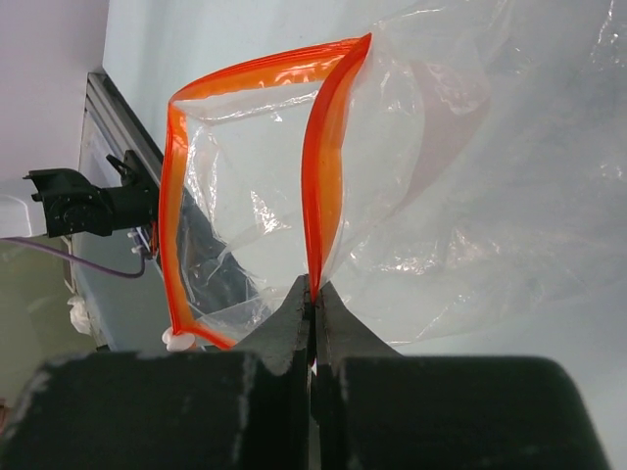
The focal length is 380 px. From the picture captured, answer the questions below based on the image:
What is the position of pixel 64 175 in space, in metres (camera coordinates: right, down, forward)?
(-0.331, -0.071, 0.496)

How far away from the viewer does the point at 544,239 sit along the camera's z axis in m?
0.230

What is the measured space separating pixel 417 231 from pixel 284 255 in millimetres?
160

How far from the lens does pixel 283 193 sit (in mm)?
386

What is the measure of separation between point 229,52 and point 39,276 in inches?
95.47

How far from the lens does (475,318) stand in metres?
0.267

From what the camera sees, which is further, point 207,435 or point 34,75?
point 34,75

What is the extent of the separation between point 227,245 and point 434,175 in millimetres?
270

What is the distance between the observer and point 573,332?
8.97 inches

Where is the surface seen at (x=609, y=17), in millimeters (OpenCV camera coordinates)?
(149, -109, 196)

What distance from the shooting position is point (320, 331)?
0.092 m

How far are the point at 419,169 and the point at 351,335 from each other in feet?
0.683

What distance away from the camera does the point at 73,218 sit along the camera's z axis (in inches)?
19.04

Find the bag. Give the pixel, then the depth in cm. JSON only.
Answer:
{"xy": [460, 196], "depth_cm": 26.0}

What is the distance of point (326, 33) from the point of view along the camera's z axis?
1.049ft

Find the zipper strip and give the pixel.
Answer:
(316, 186)

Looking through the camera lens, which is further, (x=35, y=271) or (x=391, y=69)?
(x=35, y=271)

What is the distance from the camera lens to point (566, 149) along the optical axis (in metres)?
0.216

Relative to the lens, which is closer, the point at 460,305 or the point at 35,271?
the point at 460,305
